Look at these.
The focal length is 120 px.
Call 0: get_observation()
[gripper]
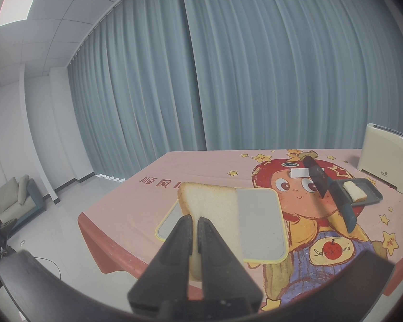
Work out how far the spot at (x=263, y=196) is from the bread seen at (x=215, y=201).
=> Looks like 237 mm.
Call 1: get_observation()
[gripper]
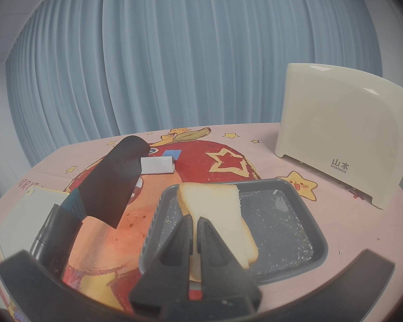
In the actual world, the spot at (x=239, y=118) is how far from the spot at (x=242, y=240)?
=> They're about 916 mm apart.
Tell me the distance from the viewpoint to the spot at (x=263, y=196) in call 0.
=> Approximately 290 mm.
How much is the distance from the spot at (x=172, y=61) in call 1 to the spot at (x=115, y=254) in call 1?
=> My estimate is 941 mm.
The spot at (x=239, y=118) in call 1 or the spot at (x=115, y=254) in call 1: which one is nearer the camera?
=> The spot at (x=115, y=254) in call 1.
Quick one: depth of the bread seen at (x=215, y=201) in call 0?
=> Roughly 108 mm from the viewpoint.
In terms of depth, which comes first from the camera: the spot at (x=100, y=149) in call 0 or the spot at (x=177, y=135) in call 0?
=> Going with the spot at (x=177, y=135) in call 0.
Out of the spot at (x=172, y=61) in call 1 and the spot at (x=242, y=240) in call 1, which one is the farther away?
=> The spot at (x=172, y=61) in call 1 is deeper.
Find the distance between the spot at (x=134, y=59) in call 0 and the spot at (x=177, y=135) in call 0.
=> approx 1055 mm
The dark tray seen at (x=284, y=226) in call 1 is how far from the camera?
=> 100 mm or so.
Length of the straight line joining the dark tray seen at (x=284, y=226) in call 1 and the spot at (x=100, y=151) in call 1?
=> approx 443 mm
